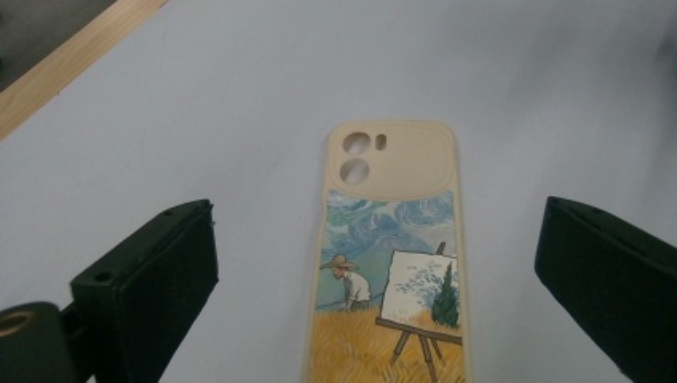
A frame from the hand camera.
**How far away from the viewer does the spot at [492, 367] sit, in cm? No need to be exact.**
17cm

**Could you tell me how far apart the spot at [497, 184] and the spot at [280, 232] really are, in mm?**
136mm

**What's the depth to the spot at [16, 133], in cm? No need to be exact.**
28cm

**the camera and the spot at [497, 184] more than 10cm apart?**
yes

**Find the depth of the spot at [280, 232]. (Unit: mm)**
215mm

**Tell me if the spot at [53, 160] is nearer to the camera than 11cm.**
no

